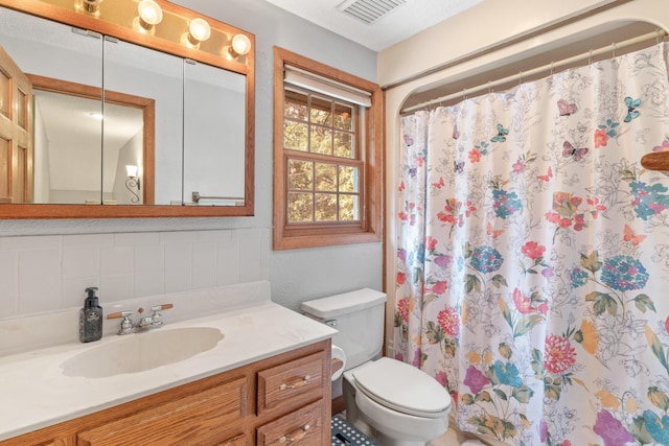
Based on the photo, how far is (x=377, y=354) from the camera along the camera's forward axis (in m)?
2.06

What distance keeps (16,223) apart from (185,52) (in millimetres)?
898

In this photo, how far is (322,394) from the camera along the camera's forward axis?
1.28m

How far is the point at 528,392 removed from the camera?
1622 millimetres

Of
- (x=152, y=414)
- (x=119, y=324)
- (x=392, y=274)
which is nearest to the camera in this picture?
(x=152, y=414)

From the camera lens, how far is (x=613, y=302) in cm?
137

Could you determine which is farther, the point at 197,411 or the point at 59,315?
the point at 59,315

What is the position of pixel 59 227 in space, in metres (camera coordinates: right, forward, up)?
(-1.00, 1.21, -0.02)

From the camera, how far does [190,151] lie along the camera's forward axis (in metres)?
1.45

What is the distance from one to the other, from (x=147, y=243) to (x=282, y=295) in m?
0.72

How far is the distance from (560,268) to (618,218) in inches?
11.8

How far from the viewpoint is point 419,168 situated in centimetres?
209

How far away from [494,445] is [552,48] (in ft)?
6.77

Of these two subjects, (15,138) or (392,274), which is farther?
(392,274)

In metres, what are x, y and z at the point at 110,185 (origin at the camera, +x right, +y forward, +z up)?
(-0.84, 1.25, 0.14)

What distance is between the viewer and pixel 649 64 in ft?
4.22

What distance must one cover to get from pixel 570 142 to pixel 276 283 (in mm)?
1560

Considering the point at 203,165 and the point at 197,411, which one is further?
the point at 203,165

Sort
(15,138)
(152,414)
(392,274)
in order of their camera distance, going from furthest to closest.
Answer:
(392,274) > (15,138) > (152,414)

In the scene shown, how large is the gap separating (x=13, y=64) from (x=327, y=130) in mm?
1457

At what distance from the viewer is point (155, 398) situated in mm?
915

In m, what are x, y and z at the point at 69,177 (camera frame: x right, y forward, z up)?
(-0.94, 1.18, 0.16)

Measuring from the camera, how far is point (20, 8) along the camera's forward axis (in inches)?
43.1
